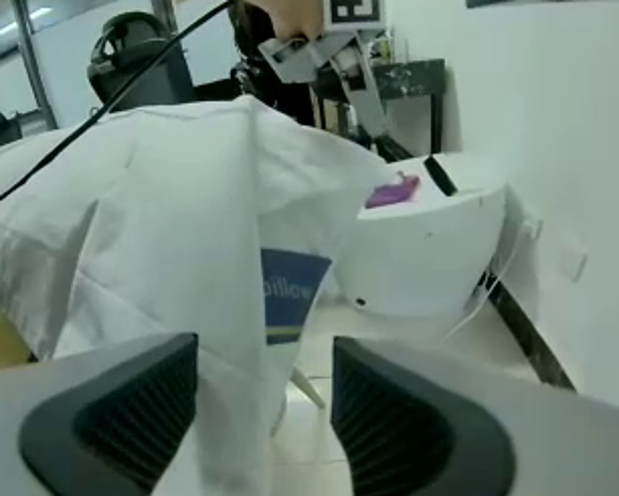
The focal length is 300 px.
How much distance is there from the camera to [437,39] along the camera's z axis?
1103 mm

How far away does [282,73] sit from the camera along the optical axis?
1.085ft

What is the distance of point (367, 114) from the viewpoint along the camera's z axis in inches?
13.22

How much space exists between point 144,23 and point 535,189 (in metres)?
1.25

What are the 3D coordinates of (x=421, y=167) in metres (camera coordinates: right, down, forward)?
(0.414, -0.283, 1.073)

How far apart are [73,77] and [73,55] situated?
23.5 cm

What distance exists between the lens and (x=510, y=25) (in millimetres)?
683

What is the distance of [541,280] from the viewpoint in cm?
86.2

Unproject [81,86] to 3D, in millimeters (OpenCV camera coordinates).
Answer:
(-2313, -1590, 2313)

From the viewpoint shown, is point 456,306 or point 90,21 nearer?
point 456,306

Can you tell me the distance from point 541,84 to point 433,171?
1.408ft

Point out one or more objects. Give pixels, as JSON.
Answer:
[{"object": "cloth", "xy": [164, 211]}]

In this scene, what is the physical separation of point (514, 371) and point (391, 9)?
1.83 m

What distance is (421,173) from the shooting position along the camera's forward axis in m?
1.03

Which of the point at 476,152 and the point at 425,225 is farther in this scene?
the point at 476,152

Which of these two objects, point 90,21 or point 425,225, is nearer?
point 425,225

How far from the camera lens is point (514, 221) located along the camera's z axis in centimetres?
94.5

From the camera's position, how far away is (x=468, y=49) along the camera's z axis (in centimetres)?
92.9
